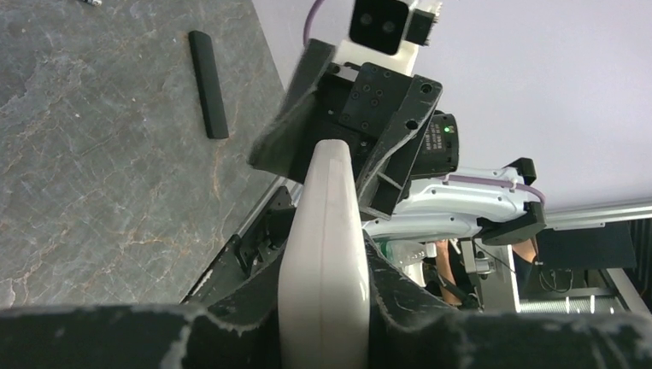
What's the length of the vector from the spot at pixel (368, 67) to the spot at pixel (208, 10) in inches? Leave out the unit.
16.1
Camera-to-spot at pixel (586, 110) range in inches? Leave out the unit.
27.3
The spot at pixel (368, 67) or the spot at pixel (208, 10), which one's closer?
spot at pixel (368, 67)
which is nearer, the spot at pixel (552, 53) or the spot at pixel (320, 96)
spot at pixel (320, 96)
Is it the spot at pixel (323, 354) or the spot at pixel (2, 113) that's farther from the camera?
spot at pixel (2, 113)
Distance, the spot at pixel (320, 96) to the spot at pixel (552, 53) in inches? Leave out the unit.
23.6
